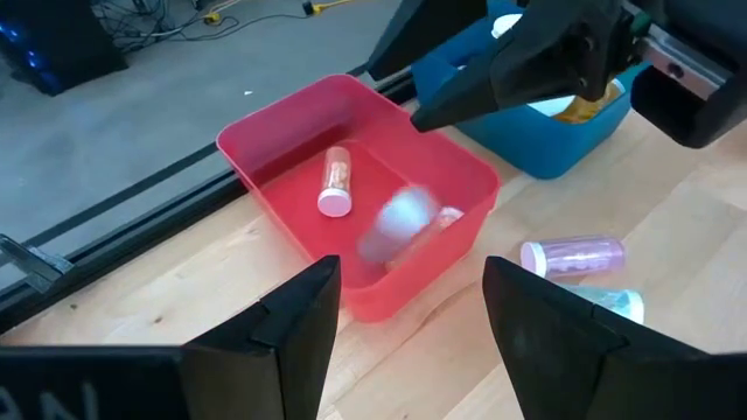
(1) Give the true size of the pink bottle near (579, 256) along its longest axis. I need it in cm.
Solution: 6.7 cm
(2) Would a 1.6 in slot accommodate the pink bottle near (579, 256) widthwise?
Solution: yes
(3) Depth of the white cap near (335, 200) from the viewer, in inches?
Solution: 11.8 in
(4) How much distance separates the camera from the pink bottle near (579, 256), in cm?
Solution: 24.9 cm
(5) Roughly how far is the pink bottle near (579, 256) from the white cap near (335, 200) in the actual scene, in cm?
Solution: 17.9 cm
